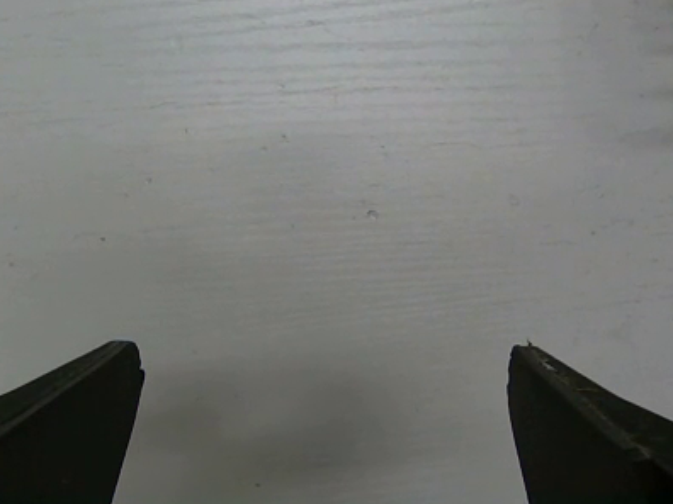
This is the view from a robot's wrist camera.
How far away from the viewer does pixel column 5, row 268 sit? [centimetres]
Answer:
About 24 cm
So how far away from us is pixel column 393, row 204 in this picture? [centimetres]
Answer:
About 25 cm
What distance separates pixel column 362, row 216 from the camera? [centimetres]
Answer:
About 25 cm
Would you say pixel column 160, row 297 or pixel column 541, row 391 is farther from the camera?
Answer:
Pixel column 160, row 297
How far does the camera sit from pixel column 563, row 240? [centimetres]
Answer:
About 25 cm
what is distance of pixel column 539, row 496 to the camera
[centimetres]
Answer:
About 12 cm
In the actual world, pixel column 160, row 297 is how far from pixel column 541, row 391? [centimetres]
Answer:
About 16 cm
